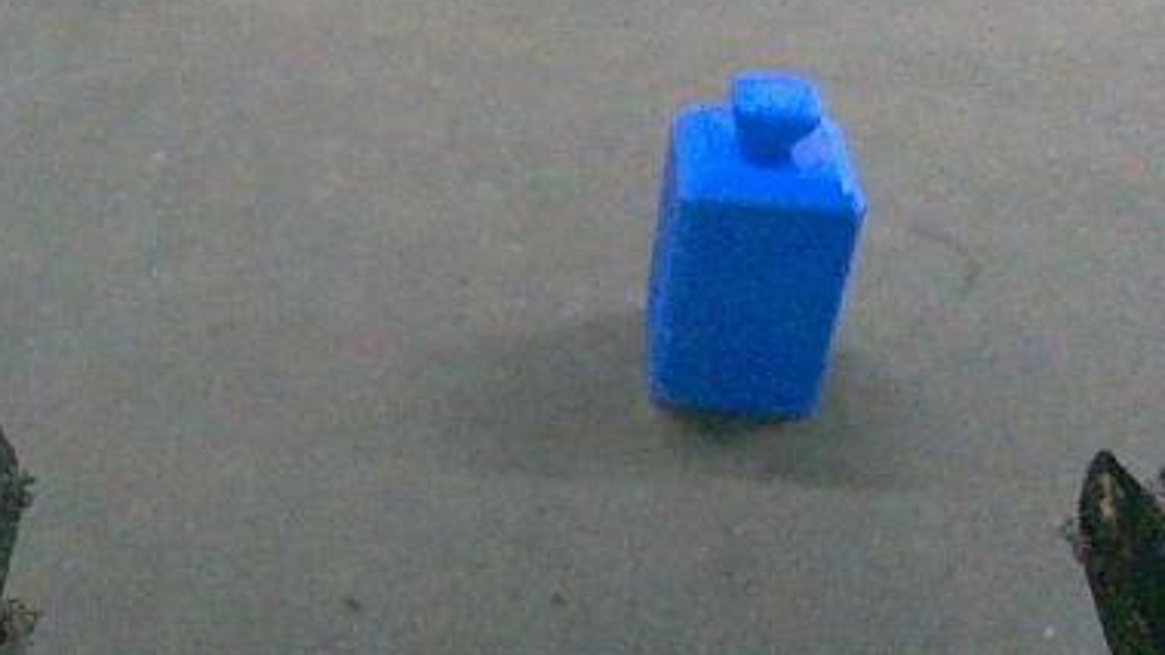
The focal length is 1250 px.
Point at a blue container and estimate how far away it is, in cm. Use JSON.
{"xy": [757, 201], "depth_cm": 31.0}
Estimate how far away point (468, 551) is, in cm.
30.3
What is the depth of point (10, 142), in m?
0.466
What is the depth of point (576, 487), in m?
0.322
